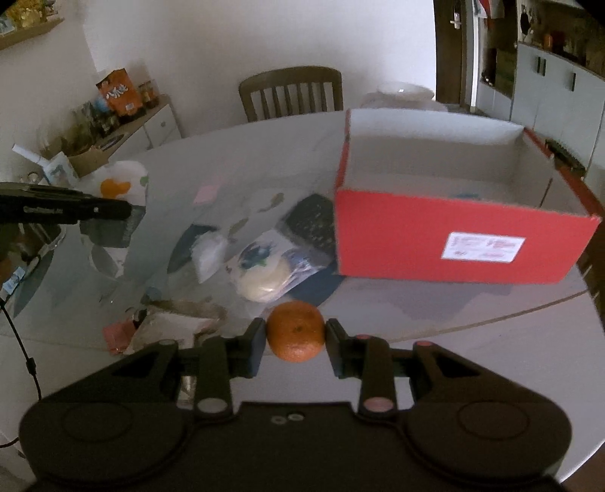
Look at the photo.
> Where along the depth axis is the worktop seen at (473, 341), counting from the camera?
around 22.1cm
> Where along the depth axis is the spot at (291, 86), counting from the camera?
around 108.6cm
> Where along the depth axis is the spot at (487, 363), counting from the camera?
around 20.3cm
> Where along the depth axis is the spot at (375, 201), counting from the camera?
around 20.9cm
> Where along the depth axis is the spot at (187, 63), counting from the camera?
around 98.2cm
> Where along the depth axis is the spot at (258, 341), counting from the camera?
around 11.5cm
